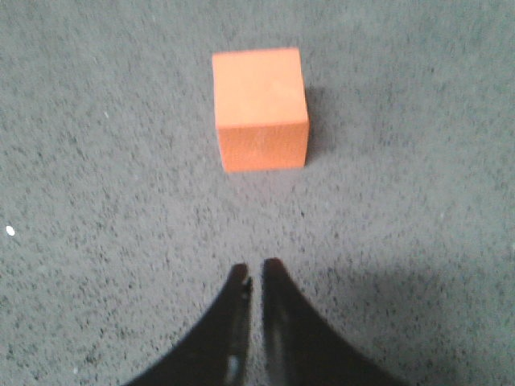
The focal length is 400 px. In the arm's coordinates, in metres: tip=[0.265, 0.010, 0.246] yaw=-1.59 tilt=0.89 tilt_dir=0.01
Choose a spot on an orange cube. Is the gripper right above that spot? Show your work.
Orange cube: at (261, 120)
Going straight down, the gripper lands at: (274, 355)
Error right in the image ~ -0.001 m
Error up in the image ~ 0.124 m
Image right, in the arm's axes = (cos(yaw), sin(yaw)) = (cos(-1.59), sin(-1.59)) = (-0.019, -1.000)
Image up, in the arm's axes = (-sin(yaw), cos(yaw)) = (1.000, -0.019)
Move = error right * image right + error up * image up = -0.001 * (-0.019, -1.000) + 0.124 * (1.000, -0.019) = (0.124, -0.001) m
New position = tip + move = (0.265, 0.010) + (0.124, -0.001) = (0.389, 0.009) m
Distance to move = sqrt(0.124**2 + (-0.001)**2) = 0.124 m
Lined up (within 0.02 m)? 0.124 >= 0.02, so no
